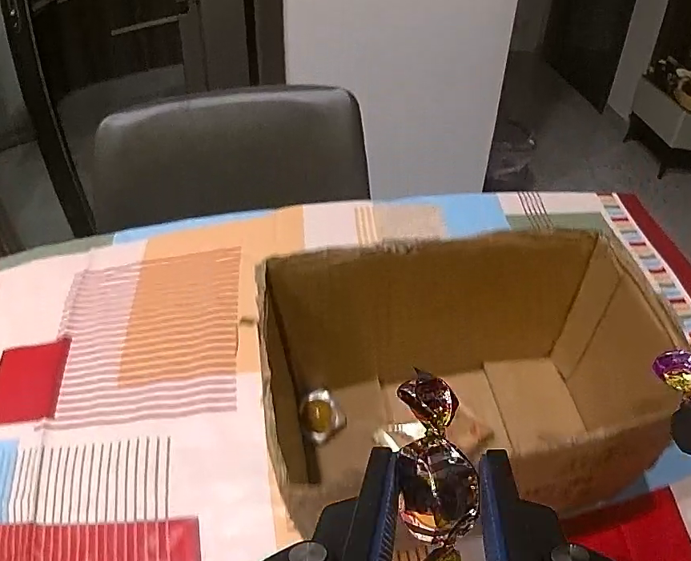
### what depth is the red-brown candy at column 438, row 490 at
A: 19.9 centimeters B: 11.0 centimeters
B

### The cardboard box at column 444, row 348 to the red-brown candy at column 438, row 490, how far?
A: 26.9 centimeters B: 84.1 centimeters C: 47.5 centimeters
A

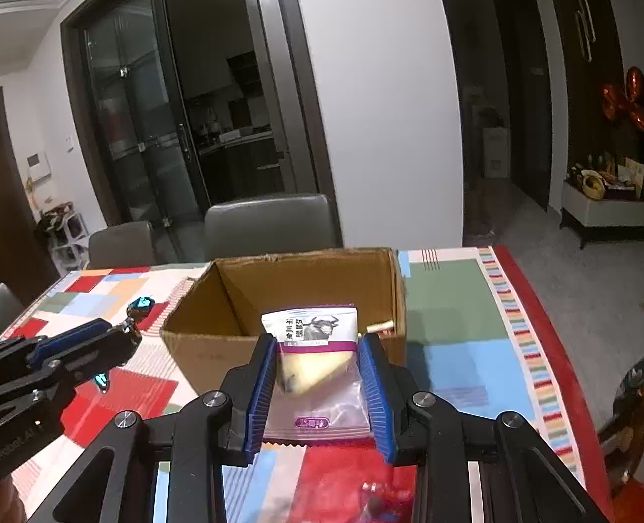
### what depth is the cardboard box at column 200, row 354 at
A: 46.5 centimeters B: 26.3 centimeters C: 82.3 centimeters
B

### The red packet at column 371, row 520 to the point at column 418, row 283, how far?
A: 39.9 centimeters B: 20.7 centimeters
A

